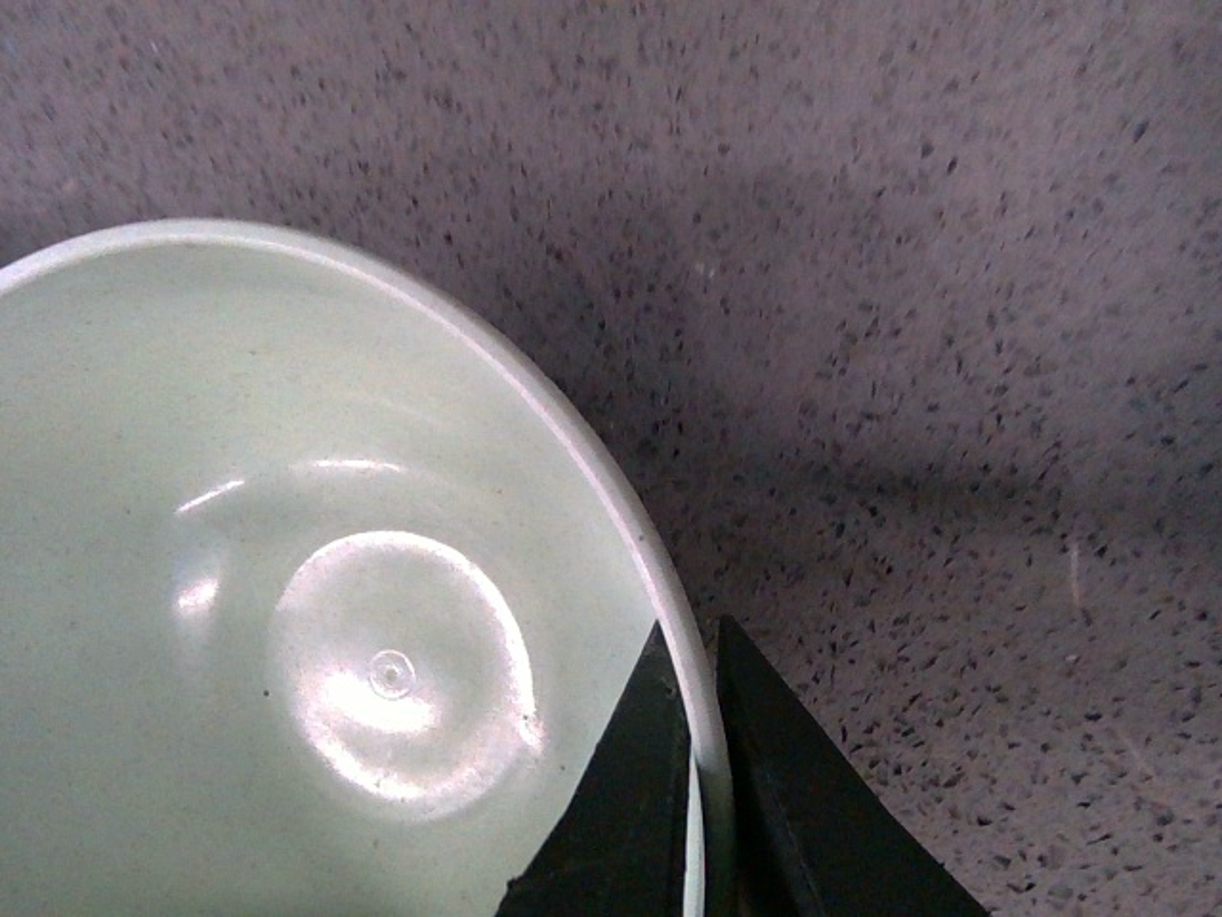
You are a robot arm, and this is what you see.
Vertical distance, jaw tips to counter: 0.053 metres
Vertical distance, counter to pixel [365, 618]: 0.021 metres
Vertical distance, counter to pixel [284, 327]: 0.060 metres
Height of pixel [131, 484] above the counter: 0.042 metres
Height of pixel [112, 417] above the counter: 0.051 metres
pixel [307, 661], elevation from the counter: 0.021 metres
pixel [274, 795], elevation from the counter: 0.022 metres
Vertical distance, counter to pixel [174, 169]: 0.000 metres
